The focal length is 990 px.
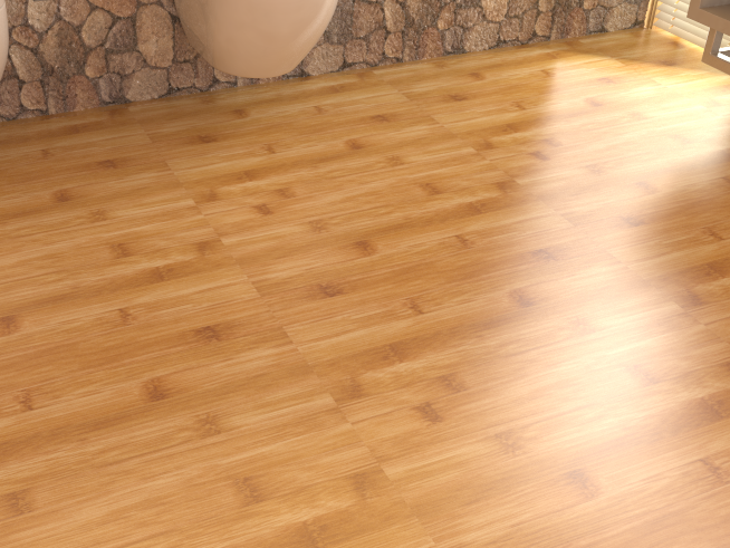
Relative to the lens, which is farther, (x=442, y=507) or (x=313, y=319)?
(x=313, y=319)

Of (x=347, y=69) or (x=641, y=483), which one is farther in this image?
(x=347, y=69)

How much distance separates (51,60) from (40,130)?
0.66 ft

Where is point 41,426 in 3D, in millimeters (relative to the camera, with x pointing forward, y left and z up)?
(1765, 588, -279)

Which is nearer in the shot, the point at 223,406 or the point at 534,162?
the point at 223,406

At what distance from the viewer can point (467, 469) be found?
1749mm

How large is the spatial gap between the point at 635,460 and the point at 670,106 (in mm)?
1674

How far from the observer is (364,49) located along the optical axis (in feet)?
10.7

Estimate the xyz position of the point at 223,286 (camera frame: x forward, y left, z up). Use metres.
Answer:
(2.18, 0.31, -0.03)

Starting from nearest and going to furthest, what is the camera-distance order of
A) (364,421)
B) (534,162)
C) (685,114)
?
(364,421)
(534,162)
(685,114)

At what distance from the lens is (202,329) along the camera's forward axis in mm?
2043

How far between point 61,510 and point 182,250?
2.72ft

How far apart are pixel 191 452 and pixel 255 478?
0.43 feet

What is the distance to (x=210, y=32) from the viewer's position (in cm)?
262

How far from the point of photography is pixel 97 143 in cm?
275

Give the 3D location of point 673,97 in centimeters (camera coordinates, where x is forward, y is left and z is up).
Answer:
(322, -97, 56)

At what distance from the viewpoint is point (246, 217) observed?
8.02ft

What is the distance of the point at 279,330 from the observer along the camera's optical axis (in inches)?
80.9

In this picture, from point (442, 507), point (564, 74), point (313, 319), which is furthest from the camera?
point (564, 74)

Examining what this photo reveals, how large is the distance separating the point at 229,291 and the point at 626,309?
86 cm

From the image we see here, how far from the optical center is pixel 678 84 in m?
3.32

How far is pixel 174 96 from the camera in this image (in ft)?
9.90

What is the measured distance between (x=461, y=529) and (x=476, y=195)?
1.16 metres
